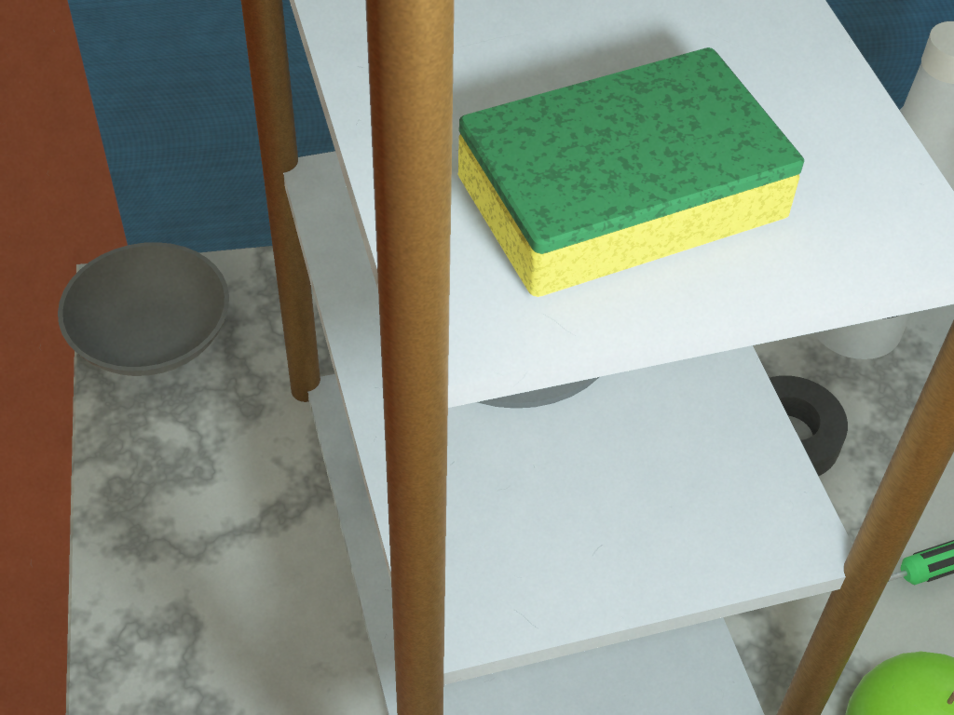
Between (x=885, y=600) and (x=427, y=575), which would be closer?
(x=427, y=575)

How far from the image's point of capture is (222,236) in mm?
1327

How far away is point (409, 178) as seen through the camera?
0.326 m

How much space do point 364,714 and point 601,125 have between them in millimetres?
414

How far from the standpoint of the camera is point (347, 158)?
1.524 ft

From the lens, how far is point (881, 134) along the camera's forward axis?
478 mm

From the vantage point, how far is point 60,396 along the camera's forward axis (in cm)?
171.3

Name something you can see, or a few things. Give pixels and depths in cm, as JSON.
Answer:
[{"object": "sponge", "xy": [625, 169], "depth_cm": 42.7}]

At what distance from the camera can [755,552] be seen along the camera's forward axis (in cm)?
58.9

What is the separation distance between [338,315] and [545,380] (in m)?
0.260

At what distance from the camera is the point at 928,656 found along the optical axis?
704 millimetres

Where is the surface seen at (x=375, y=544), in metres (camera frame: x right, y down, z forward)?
(-0.057, 0.105, 0.799)

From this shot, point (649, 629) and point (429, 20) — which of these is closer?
point (429, 20)

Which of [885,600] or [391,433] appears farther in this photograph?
[885,600]

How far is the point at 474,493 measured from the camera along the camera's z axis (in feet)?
1.980

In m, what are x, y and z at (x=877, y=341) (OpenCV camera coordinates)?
(0.250, -0.010, 0.890)

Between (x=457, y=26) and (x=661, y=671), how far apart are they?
0.392 m

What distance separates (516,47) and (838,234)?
0.133 m
